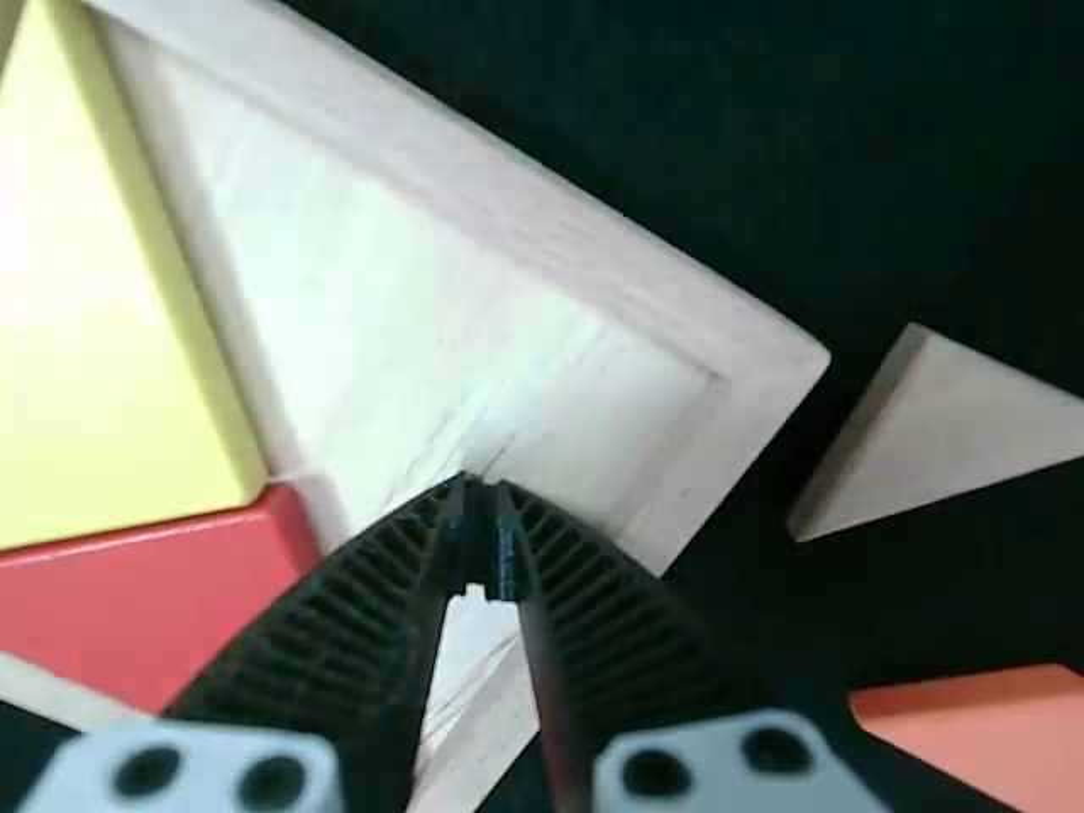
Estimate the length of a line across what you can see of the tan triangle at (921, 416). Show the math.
True span: about 2.5 cm
Opposite edges: (898, 341), (946, 496)
Apparent span = sqrt((946 - 898)^2 + (496 - 341)^2) = 162 px
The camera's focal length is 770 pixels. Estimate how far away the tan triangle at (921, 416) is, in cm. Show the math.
Depth = focal length * true span / apparent span = 770 * 2.5 / 162 = 11.9 cm
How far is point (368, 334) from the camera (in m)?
0.115
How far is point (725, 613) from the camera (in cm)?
13.3
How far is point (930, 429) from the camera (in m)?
0.111
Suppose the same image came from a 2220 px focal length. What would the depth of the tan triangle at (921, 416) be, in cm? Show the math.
Depth = focal length * true span / apparent span = 2220 * 2.5 / 162 = 34.3 cm
